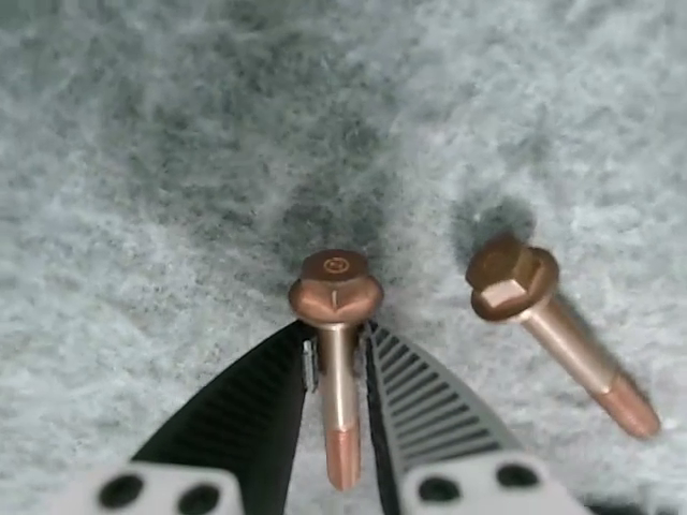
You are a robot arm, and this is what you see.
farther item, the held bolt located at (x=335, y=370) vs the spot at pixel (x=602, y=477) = spot at pixel (x=602, y=477)
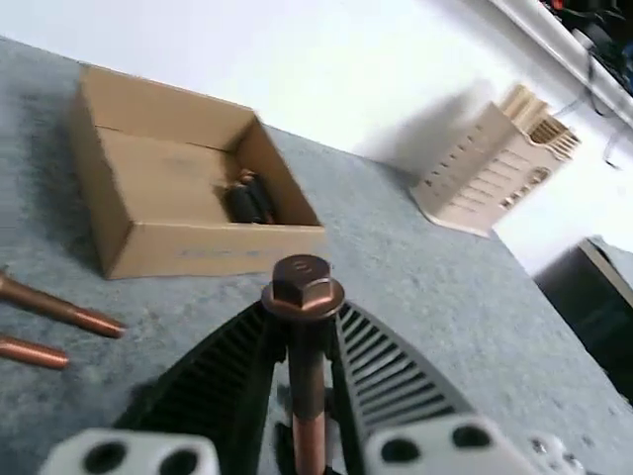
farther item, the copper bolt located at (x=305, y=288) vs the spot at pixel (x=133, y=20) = spot at pixel (x=133, y=20)
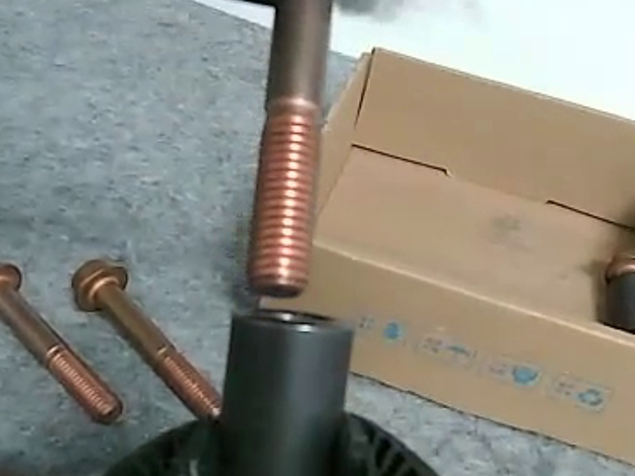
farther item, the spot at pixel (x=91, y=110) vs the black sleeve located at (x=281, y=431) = spot at pixel (x=91, y=110)
